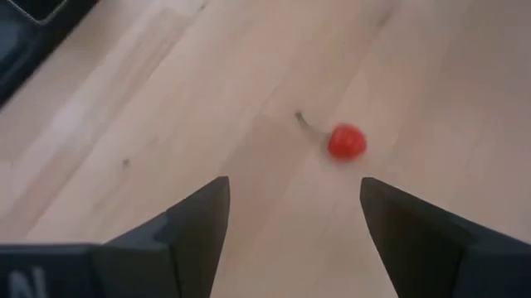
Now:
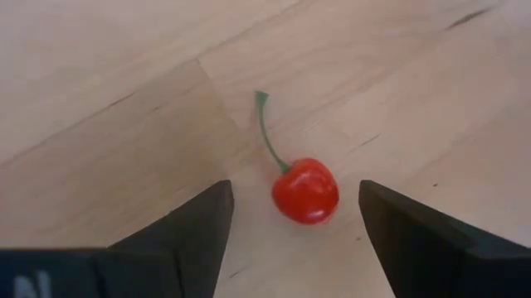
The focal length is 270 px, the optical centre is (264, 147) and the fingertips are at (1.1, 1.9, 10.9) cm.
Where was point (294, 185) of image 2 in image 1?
[338, 139]
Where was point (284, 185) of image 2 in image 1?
[332, 141]
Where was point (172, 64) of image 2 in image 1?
[251, 121]
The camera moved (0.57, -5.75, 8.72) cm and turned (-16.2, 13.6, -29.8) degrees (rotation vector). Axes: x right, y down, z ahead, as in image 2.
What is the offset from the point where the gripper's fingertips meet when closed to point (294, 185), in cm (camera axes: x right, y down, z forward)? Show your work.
Match in image 1: (338, 139)
Lens distortion: small
With the camera's turn undone = (338, 139) rotated by (16.2, -13.6, 29.8) degrees = (290, 87)
Shift in y = 87 - 185 = -98 px
Pixels from centre = 87 - 147 = -60 px
Depth = (focal length * move down - pixels from centre * move ahead) / shift = (270 * (-5.75) - (-60) * 8.72) / (-98) = (-1552.5 - (-523.2)) / (-98) = -1029.3 / (-98) = 10.5 cm
Right of the camera = (x - centre x) * depth / focal length = (294 - 264) * 10.5 / 270 = 1.2 cm
Down from the camera = (y - centre y) * depth / focal length = (185 - 147) * 10.5 / 270 = 1.5 cm
Offset = (right, down, depth) - fingertips = (1.2, 1.5, 10.5) - (1.1, 1.9, 10.9) = (0.1, -0.4, -0.4) cm
Between the fingers? yes
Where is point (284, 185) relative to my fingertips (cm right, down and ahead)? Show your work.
Match in image 1: (332, 141)
Lens distortion: small
With the camera's turn undone = (332, 141) rotated by (16.2, -13.6, 29.8) degrees = (284, 86)
Shift in y = 86 - 185 = -99 px
Pixels from centre = 86 - 147 = -61 px
Depth = (focal length * move down - pixels from centre * move ahead) / shift = (270 * (-5.75) - (-61) * 8.72) / (-99) = (-1552.5 - (-531.92)) / (-99) = -1020.58 / (-99) = 10.3 cm
Right of the camera = (x - centre x) * depth / focal length = (284 - 264) * 10.3 / 270 = 0.8 cm
Down from the camera = (y - centre y) * depth / focal length = (185 - 147) * 10.3 / 270 = 1.4 cm
Offset = (right, down, depth) - fingertips = (0.8, 1.4, 10.3) - (1.1, 1.9, 10.9) = (-0.3, -0.5, -0.6) cm
Between the fingers? yes
